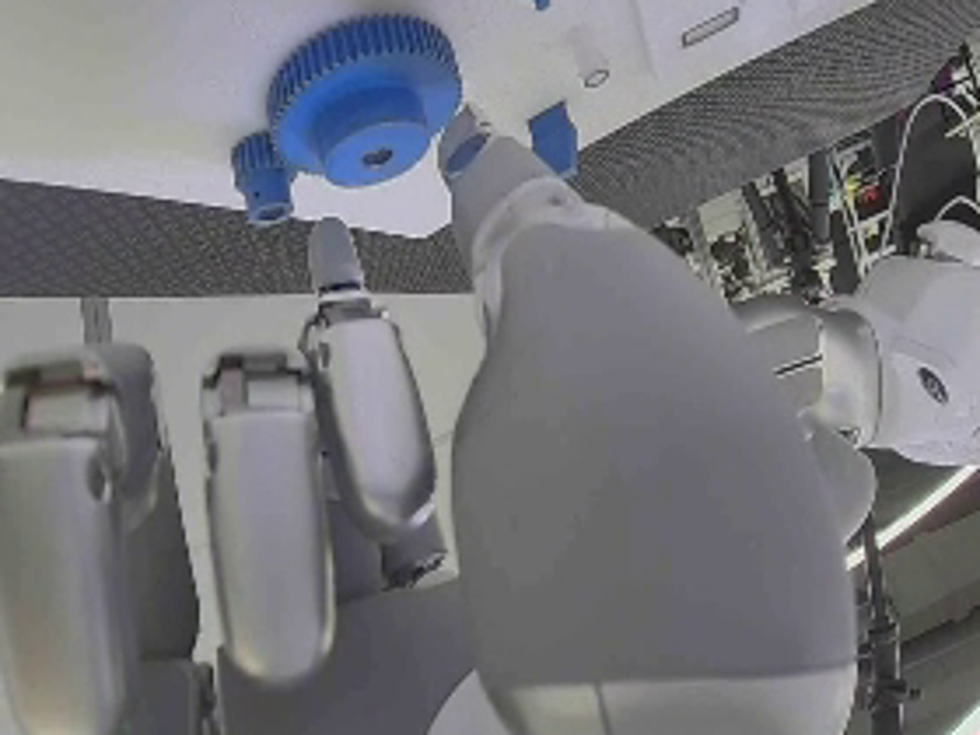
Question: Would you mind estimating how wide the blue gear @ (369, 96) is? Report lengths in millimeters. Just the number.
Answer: 58

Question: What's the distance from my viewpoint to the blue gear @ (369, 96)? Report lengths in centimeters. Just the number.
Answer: 13

